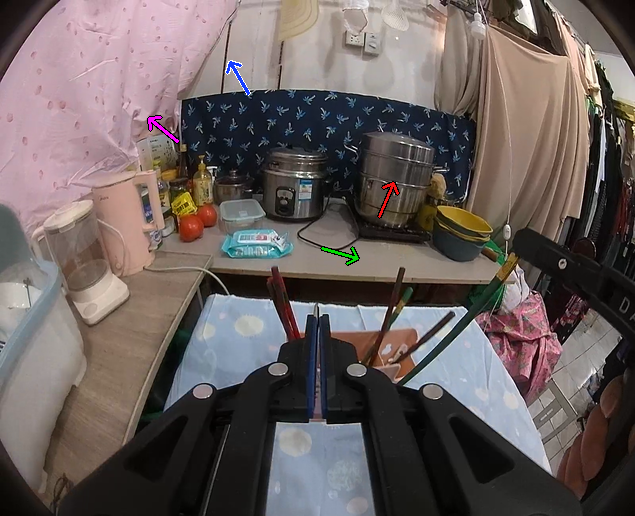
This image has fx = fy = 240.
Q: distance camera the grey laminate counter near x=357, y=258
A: 28.8 in
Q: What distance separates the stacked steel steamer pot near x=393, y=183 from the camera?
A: 29.0 in
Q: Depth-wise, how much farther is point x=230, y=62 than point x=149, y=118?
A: 6.7 in
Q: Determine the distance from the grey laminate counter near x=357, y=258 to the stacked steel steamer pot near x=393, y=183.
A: 10.7 in
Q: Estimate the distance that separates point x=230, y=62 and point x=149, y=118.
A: 19.6 in
